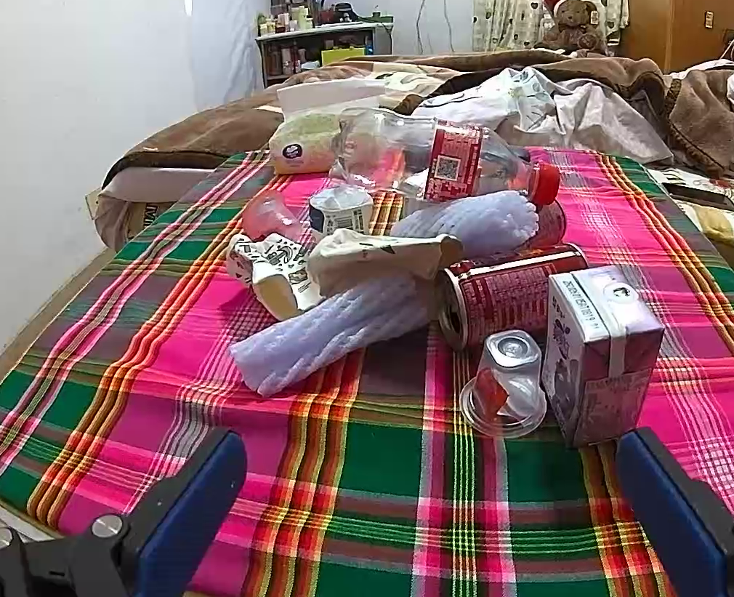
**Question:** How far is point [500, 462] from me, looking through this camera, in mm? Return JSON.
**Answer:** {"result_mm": 187}

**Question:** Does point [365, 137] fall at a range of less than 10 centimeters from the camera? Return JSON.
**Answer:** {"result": false}

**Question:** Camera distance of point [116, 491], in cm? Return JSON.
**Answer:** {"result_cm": 18.8}

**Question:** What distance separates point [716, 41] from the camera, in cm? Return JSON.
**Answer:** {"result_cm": 134.3}

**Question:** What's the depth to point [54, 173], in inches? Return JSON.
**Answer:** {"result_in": 45.3}

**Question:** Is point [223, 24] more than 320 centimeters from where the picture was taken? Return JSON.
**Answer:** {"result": false}

